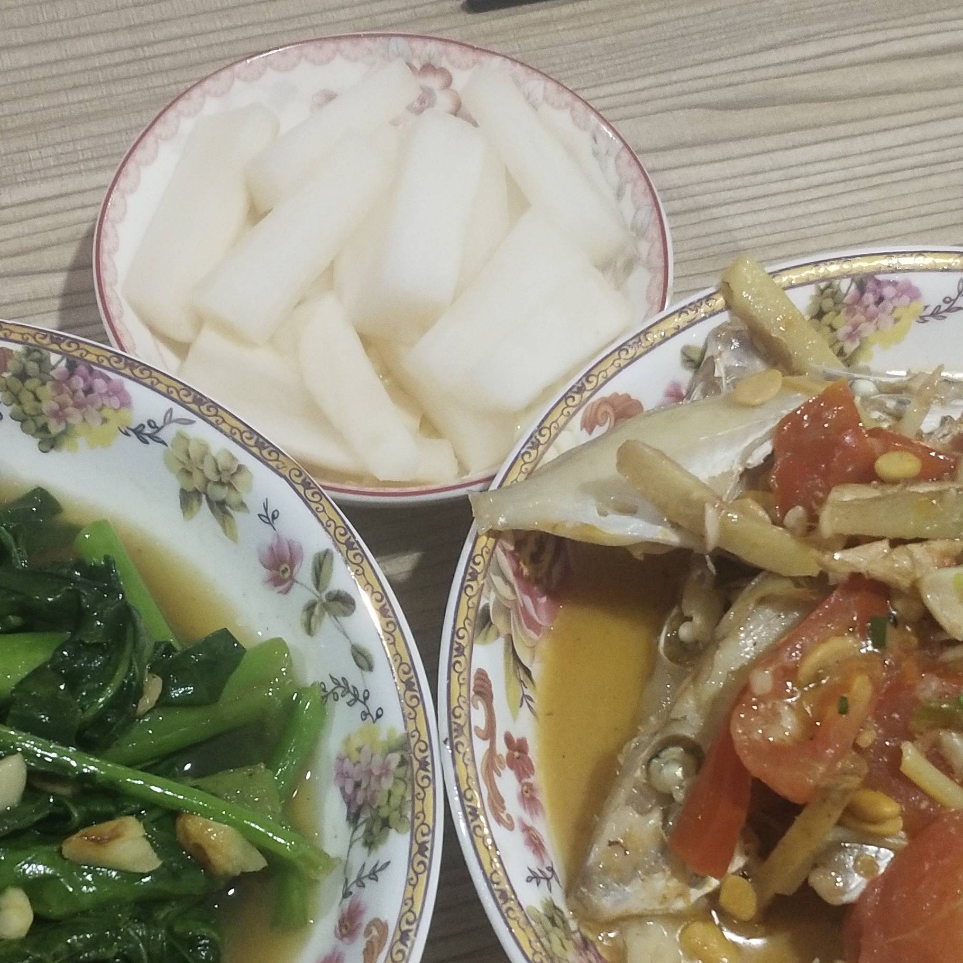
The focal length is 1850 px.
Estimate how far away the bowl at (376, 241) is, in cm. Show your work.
Edge pixels: (93, 266), (669, 266)
Physical size ≈ 11.6 cm
Apparent size = 669 − 93 = 576 px
Distance from the camera = focal length × physical size ÷ apparent size = 1850 × 11.6 ÷ 576 = 37.3 cm
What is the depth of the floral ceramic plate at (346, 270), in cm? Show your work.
Edge pixels: (93, 259), (668, 259)
Physical size ≈ 11.6 cm
Apparent size = 668 − 93 = 575 px
Distance from the camera = focal length × physical size ÷ apparent size = 1850 × 11.6 ÷ 575 = 37.3 cm
